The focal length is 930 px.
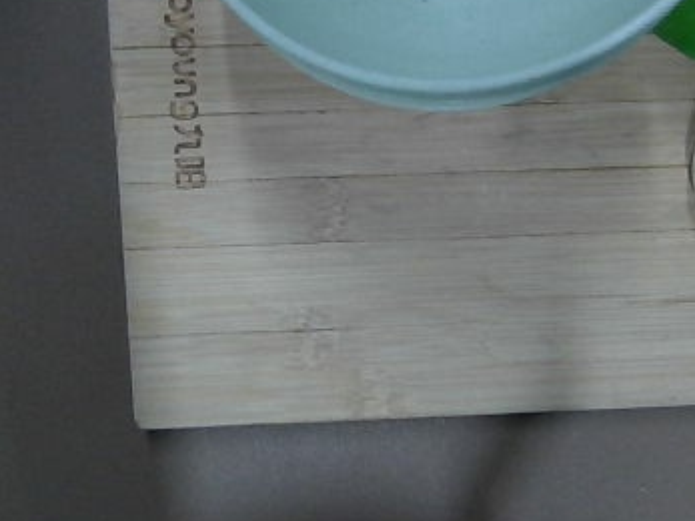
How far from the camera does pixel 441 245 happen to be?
12.49 inches

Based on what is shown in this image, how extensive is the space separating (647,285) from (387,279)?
3.57 inches

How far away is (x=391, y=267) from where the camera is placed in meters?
0.318

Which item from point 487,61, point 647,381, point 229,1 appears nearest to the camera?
point 229,1

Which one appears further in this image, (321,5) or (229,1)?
(321,5)

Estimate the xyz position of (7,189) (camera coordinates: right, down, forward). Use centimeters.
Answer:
(-11.8, -2.5, 31.9)

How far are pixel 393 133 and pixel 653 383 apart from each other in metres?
0.128

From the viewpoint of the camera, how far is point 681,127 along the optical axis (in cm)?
31.3

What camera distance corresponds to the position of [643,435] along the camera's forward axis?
341 mm

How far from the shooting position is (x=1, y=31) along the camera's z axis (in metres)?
0.309

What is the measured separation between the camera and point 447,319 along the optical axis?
32.2 cm

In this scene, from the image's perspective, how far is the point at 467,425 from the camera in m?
0.339

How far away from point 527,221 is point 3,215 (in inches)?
7.13

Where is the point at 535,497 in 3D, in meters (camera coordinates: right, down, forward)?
(0.069, 0.086, 0.345)

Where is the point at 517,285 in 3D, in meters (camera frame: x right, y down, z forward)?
(0.059, 0.009, 0.321)

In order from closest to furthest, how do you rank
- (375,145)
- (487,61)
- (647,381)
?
(487,61) < (375,145) < (647,381)

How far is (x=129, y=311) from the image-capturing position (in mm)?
319

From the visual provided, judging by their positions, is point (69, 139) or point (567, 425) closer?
point (69, 139)

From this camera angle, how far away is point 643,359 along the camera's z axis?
12.92 inches

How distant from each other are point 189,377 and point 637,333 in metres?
0.157

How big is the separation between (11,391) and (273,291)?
0.102 metres
